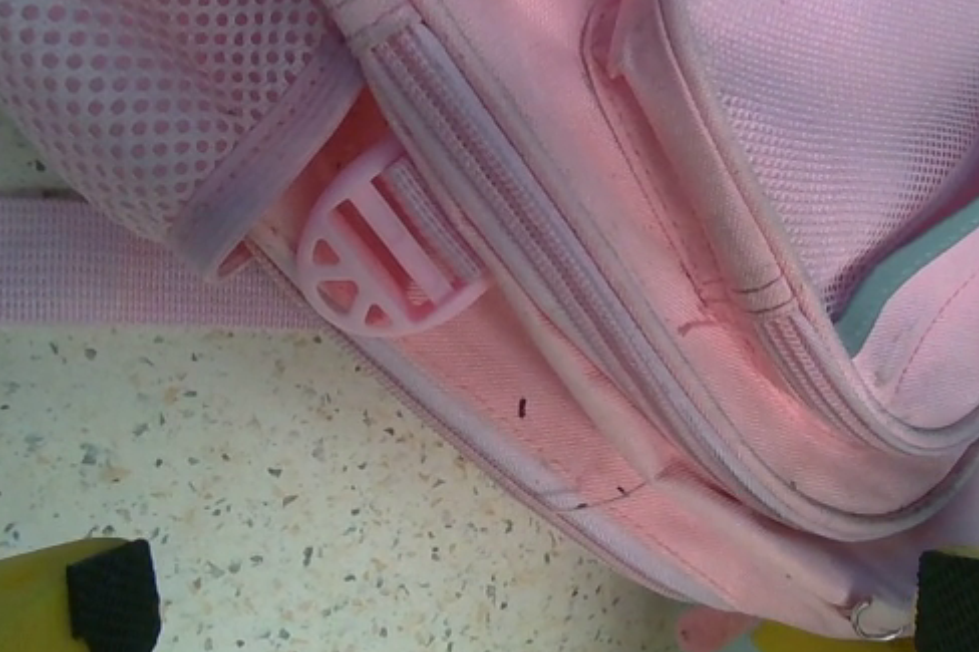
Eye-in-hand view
Turn the picture a quarter turn counterclockwise: would the loose pink strap at pixel (19, 247) be above or below the round pink buckle at pixel (378, 227)?
1: above 2: below
2
If this picture were projected onto a translucent screen, which side would the bag at pixel (719, 217) be on for someone watching from behind it: right or left?
1: left 2: right
1
